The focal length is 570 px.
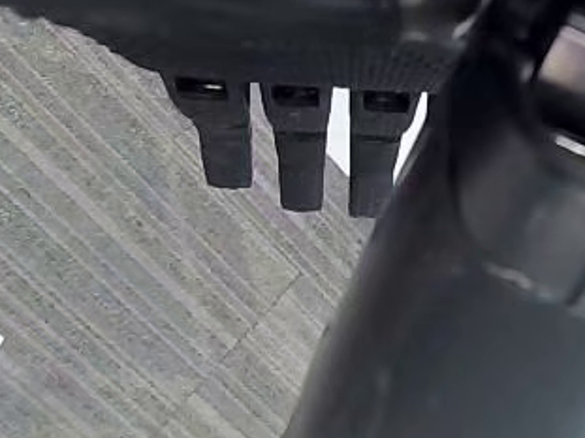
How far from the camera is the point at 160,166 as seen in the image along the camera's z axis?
0.67 metres

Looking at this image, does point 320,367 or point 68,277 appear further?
point 68,277

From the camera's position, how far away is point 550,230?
0.147 ft

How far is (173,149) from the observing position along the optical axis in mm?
681

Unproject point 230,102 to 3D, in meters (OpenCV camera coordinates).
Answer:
(-0.012, -0.024, 0.120)

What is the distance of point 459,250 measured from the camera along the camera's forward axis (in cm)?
5.0

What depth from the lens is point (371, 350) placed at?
0.199 feet

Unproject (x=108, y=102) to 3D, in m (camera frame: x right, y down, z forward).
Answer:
(-0.195, -0.127, 0.658)

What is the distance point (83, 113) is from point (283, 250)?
26.5cm

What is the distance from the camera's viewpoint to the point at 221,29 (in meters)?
0.06

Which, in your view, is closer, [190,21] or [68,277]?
[190,21]

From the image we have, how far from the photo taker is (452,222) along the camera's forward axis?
0.05m

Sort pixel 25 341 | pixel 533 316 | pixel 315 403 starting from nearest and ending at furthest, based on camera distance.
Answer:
pixel 533 316 → pixel 315 403 → pixel 25 341

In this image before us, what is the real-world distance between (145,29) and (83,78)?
0.63 meters

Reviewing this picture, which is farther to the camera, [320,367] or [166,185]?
[166,185]

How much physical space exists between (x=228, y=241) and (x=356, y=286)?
0.63m

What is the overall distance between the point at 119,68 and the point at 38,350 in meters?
0.31

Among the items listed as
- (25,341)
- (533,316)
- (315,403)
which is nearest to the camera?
(533,316)

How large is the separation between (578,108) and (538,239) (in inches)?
0.52

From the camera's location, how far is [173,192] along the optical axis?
67.2cm

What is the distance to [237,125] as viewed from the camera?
13.2cm

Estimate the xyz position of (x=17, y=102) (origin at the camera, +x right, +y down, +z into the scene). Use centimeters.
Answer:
(-26.7, -11.6, 61.9)

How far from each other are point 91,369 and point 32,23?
0.36 metres
